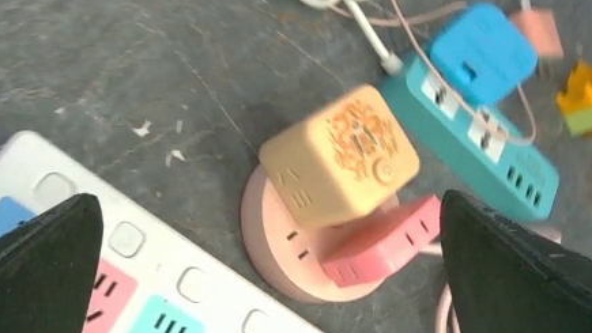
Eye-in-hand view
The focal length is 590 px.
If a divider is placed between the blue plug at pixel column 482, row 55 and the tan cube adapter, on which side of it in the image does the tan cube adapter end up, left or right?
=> Left.
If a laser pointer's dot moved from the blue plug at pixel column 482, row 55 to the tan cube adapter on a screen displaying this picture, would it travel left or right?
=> Left.
